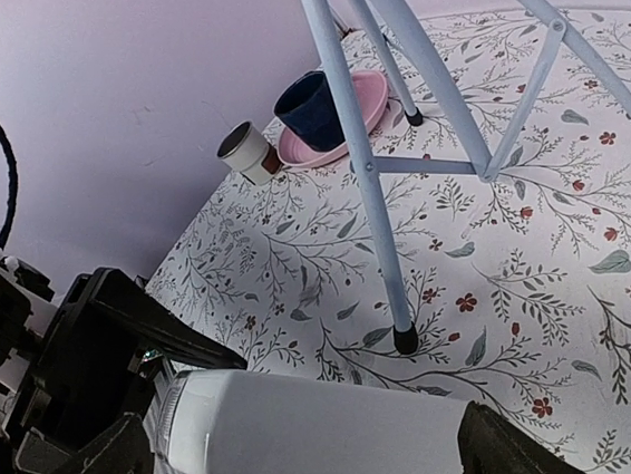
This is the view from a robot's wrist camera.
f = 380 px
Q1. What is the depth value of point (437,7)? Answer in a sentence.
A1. Point (437,7) appears at a camera distance of 57.2 cm.

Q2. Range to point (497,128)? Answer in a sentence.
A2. The camera is separated from point (497,128) by 35.7 cm.

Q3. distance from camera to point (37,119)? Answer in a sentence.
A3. The photo places point (37,119) at a depth of 56.0 cm.

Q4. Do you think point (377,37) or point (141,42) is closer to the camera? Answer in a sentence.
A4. Of point (141,42) and point (377,37), the one nearer the lens is point (377,37).

